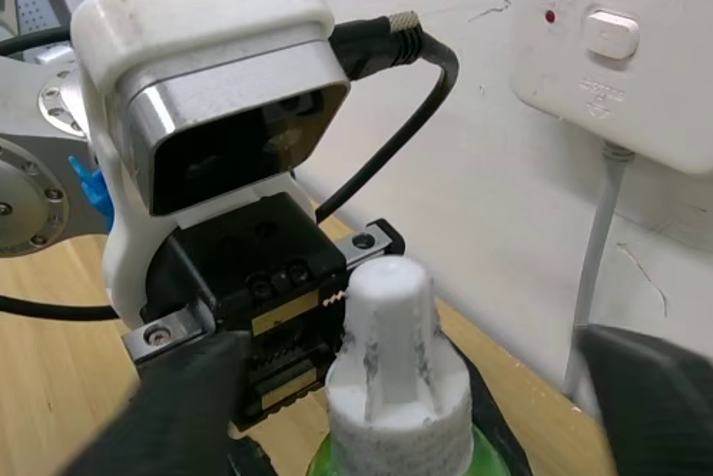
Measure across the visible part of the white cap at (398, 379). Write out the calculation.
Physical span ≈ 2.6 cm
Opposite edges: (326, 385), (467, 375)
Apparent span = √((467 - 326)² + (385 - 375)²) = 141 px
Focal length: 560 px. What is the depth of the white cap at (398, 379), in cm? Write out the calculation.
Distance from the camera = focal length · physical span / apparent span = 560 · 2.6 / 141 = 10.3 cm
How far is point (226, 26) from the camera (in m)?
0.094
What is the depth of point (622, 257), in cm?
24.4
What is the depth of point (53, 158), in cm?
17.4
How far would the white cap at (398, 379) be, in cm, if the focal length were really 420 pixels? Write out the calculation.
Distance from the camera = focal length · physical span / apparent span = 420 · 2.6 / 141 = 7.7 cm
